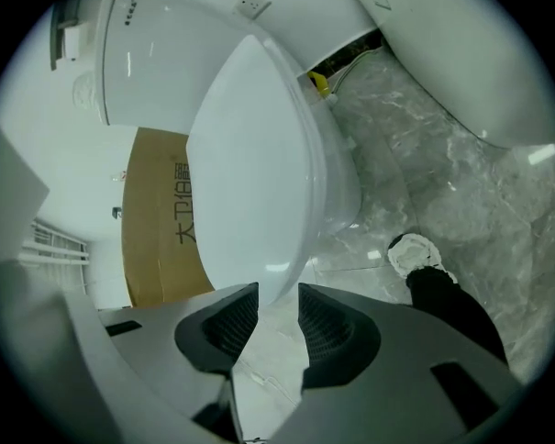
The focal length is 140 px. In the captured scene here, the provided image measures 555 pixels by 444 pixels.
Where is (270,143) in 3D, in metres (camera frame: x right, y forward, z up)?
(-0.007, 0.121, 0.075)

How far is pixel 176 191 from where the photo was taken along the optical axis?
18.50 inches

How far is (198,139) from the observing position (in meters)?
0.266

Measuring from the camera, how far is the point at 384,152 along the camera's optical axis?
13.67 inches

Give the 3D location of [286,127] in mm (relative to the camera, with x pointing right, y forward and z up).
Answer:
(9, 116, 89)

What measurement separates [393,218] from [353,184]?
163mm

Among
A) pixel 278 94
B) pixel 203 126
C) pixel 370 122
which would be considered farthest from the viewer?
pixel 370 122

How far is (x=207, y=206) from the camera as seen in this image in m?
0.249

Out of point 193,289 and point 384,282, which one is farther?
point 193,289

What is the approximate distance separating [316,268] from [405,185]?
44.3cm

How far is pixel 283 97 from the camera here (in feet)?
0.345

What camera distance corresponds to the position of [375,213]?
1.274 feet

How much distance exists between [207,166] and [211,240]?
5.64 inches

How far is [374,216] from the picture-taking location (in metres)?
0.392

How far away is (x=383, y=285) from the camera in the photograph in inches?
14.55

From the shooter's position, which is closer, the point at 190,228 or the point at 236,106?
the point at 236,106

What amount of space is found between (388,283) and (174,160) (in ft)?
3.042

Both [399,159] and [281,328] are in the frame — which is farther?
[281,328]

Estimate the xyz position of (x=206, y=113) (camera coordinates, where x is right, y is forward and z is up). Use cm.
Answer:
(-14.6, 22.0, 22.2)

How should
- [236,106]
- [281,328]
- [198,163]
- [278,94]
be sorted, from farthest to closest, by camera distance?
[281,328] → [198,163] → [236,106] → [278,94]

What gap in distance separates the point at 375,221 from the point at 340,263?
19.8 centimetres

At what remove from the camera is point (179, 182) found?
1.581ft

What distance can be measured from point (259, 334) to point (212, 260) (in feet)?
3.334
